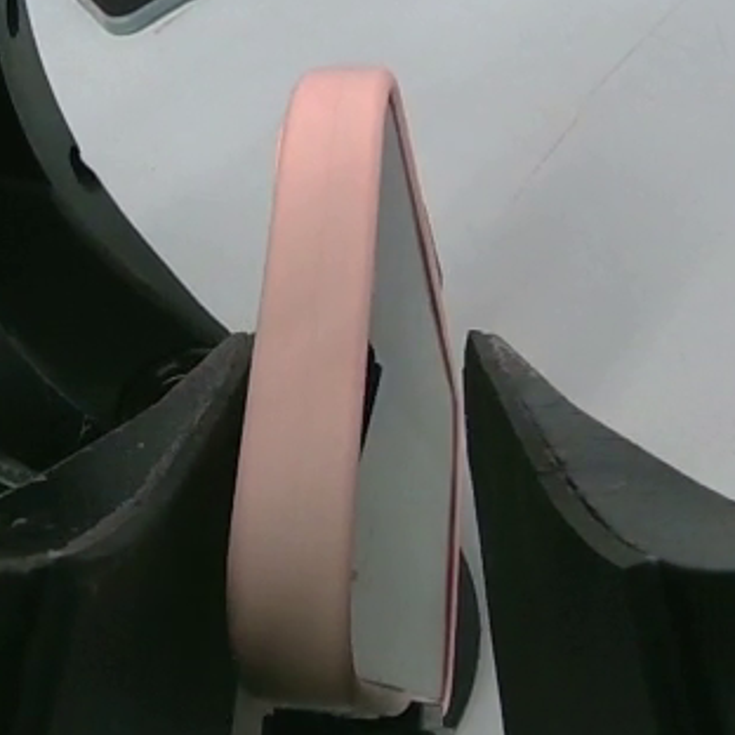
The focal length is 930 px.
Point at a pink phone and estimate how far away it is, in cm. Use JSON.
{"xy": [347, 486], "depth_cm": 10.1}
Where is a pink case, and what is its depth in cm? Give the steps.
Position in the image: (300, 451)
Opposite edges: (336, 710), (366, 68)
Size in the image = sqrt((366 - 336)^2 + (710 - 68)^2) = 643 px
Real size: about 7.8 cm
Depth = focal length * real size / size in the image = 930 * 7.8 / 643 = 11.3 cm
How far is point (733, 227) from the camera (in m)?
0.380
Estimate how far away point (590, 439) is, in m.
0.099
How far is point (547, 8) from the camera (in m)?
0.455
